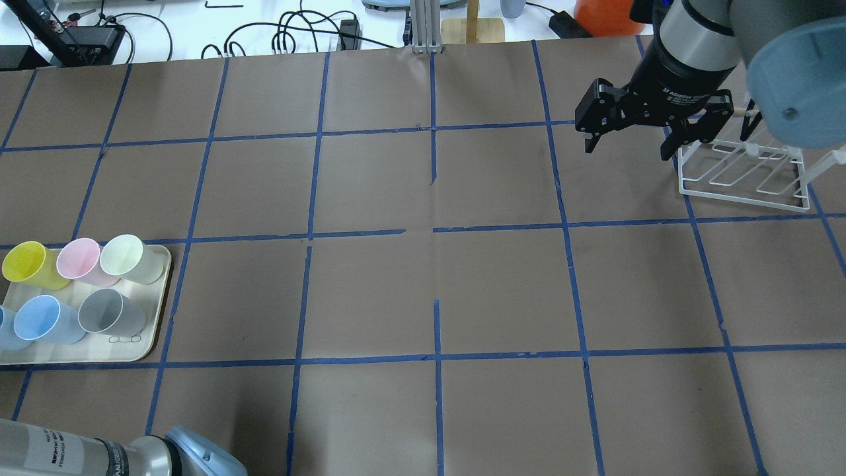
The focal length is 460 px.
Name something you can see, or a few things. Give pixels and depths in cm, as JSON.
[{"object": "blue plastic cup", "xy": [40, 317], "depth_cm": 80.3}, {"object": "black cable bundle", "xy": [346, 28], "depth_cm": 121.5}, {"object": "yellow plastic cup", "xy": [28, 262], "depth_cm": 84.8}, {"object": "black power adapter", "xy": [564, 25], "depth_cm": 115.6}, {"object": "grey plastic cup", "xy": [102, 310], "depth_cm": 80.3}, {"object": "aluminium frame post", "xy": [426, 14], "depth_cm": 97.1}]
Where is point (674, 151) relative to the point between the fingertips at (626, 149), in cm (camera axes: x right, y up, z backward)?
4.5, -0.8, 2.7
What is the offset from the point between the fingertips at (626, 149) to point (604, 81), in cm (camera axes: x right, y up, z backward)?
-6.1, 5.3, 8.8
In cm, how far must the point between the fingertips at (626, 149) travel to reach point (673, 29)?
19.6
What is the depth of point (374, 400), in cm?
76.4
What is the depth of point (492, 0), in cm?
122.8
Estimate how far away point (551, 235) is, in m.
0.87
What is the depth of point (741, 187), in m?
0.88
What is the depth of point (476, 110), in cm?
99.3
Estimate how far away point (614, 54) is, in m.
1.04
